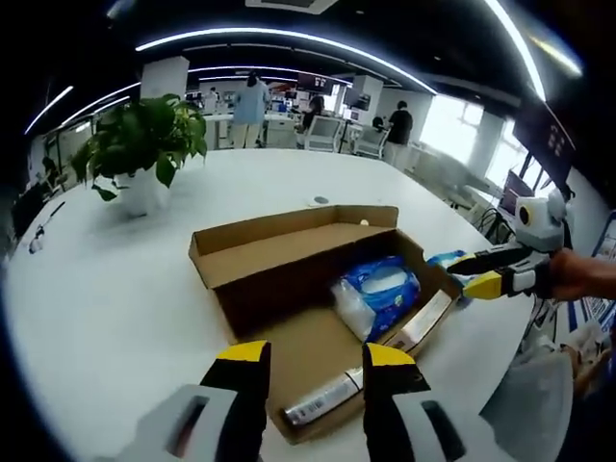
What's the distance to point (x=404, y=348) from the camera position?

approx. 0.199 metres

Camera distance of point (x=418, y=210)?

approx. 0.649 metres

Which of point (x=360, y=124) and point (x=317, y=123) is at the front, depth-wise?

point (x=317, y=123)

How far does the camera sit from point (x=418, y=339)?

approx. 0.192 metres

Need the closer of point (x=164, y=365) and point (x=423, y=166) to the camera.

point (x=164, y=365)

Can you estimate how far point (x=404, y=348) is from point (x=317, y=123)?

approx. 2.618 metres

